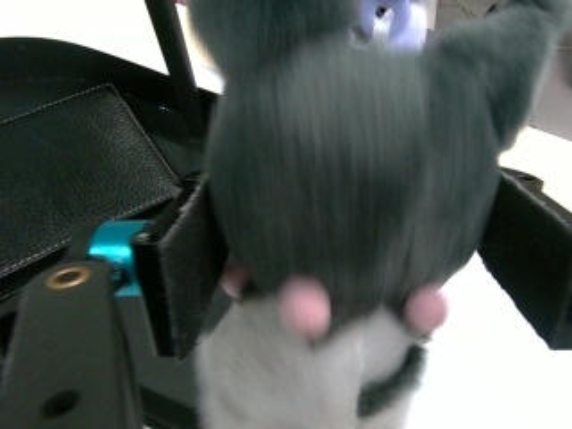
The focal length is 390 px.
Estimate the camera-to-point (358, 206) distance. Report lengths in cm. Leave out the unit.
7.6
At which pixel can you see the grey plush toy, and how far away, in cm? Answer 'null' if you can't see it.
(345, 179), 7.5 centimetres
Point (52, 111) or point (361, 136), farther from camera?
point (52, 111)
